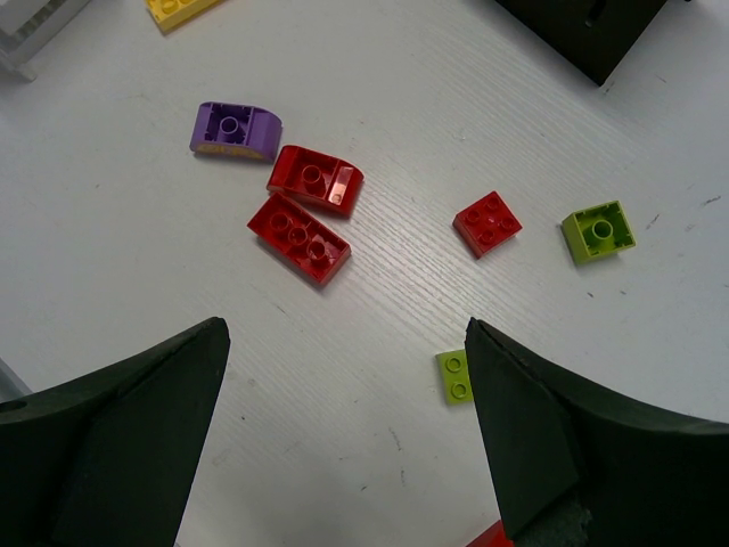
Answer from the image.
Query: After a horizontal mirror of the image, is the lime green lego near <596, 233> found to the left or right of the purple lego near <229, 130>?
Result: Left
Query: A crop window starts centred on the image; to bring it closer to the lime green lego near <596, 233>, should it slide left or right?
Result: Right
Query: A person stands in front of the camera, facing it. Which of their hands, left or right, is farther from the purple lego near <229, 130>?
Result: Left
